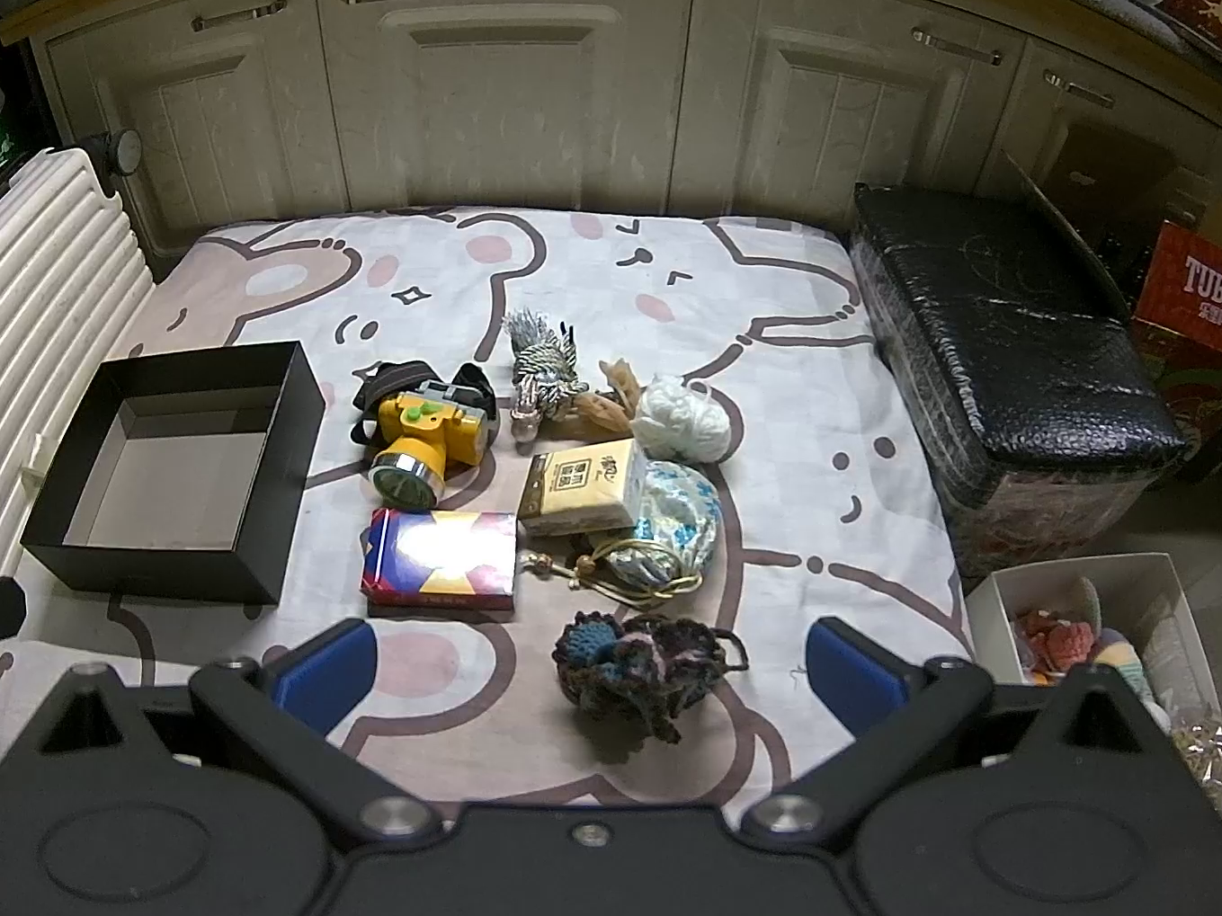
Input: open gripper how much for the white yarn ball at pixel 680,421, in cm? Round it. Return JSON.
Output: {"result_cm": 6}
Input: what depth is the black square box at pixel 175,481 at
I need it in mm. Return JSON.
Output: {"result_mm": 452}
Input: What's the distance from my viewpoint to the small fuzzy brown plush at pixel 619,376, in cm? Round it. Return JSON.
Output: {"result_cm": 47}
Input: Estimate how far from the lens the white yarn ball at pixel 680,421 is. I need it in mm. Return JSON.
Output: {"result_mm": 439}
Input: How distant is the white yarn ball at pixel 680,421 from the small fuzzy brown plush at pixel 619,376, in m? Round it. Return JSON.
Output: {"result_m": 0.06}
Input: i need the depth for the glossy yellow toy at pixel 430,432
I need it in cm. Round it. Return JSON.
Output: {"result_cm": 43}
